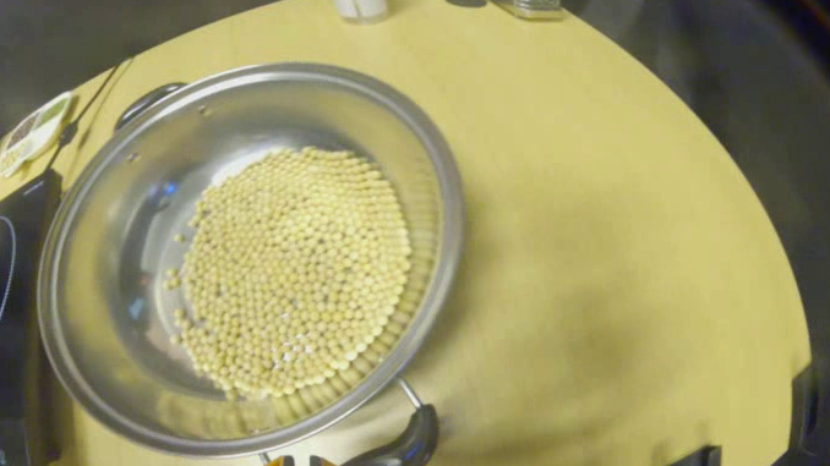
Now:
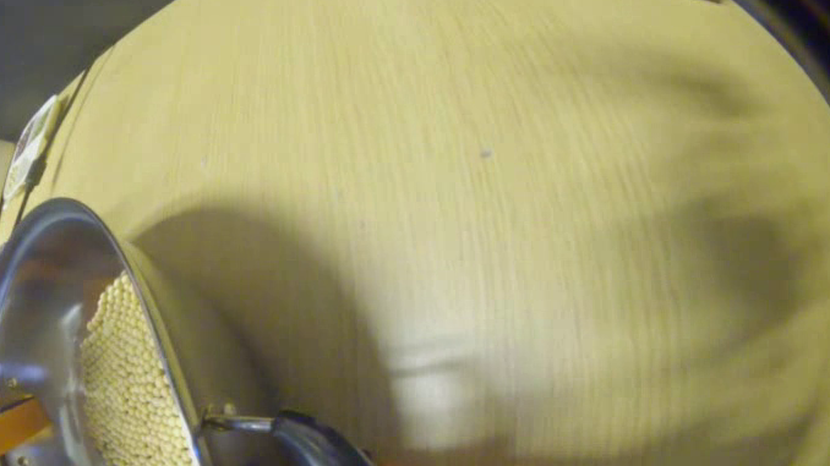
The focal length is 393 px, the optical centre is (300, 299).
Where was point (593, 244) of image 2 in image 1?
[500, 109]
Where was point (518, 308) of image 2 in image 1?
[479, 130]
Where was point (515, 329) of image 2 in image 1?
[482, 136]
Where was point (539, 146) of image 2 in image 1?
[466, 84]
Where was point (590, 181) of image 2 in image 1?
[491, 92]
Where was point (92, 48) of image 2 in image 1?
[122, 53]
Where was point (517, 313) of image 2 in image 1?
[480, 131]
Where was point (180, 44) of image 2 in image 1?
[221, 54]
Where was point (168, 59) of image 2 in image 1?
[212, 61]
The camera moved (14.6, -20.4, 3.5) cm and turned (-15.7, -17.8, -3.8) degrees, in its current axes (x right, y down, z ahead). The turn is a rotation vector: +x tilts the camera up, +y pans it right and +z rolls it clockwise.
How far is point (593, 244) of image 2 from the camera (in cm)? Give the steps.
Match in image 1: (500, 109)
Lens distortion: too large to triangulate
Estimated depth ~ 10.9 cm
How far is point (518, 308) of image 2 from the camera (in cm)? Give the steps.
Match in image 1: (479, 130)
Lens distortion: too large to triangulate
Estimated depth ~ 12.3 cm
